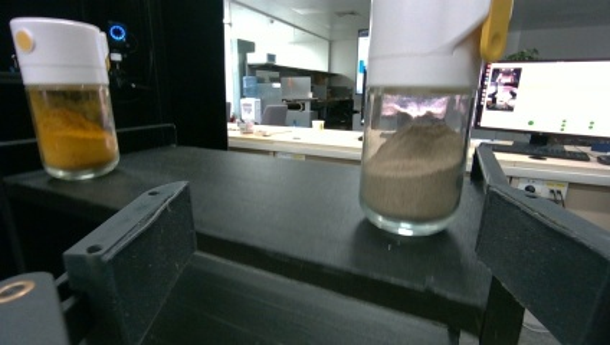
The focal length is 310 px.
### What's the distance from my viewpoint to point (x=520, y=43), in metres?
4.091

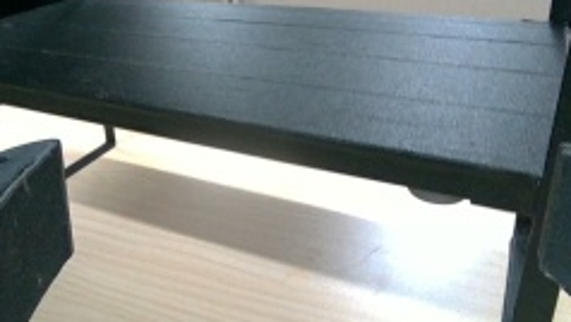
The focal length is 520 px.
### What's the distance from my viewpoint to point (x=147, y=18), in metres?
0.325

